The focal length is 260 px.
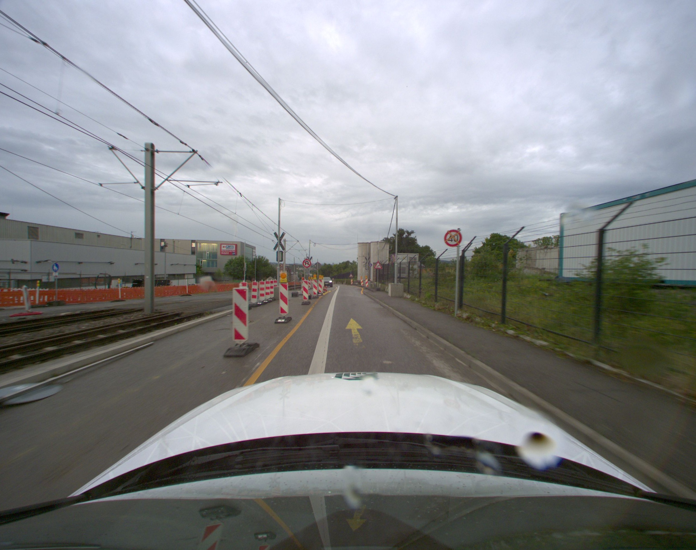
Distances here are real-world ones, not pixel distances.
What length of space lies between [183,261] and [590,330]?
70.1 meters

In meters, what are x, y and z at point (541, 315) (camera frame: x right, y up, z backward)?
(4.67, -1.03, -6.44)

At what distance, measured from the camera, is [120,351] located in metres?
5.26

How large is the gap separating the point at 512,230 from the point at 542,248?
1004 inches

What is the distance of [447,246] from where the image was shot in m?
8.91

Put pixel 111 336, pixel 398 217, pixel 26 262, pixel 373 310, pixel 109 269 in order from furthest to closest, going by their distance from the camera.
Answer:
pixel 109 269
pixel 26 262
pixel 398 217
pixel 373 310
pixel 111 336

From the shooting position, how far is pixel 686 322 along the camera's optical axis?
4547mm

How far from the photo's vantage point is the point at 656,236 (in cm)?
771

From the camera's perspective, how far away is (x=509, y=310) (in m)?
6.99

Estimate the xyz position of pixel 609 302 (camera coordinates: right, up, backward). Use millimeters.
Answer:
(5754, -633, -5831)

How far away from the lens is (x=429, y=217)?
8.98 metres

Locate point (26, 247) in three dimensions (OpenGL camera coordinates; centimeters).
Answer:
(-3722, 289, -2973)

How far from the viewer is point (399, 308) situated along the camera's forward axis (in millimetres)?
10976

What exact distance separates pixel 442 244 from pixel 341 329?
4.62 meters

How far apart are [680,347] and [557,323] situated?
1.85 metres

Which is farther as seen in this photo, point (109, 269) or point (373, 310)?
point (109, 269)

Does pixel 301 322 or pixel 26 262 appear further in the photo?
pixel 26 262

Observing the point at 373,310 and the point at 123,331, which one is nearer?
the point at 123,331

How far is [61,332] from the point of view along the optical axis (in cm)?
701

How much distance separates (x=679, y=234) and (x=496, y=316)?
5432 mm

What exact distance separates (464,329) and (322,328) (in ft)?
12.7

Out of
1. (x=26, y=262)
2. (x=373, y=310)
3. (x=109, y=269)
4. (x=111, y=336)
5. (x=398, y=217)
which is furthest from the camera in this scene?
(x=109, y=269)

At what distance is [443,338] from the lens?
5.70m
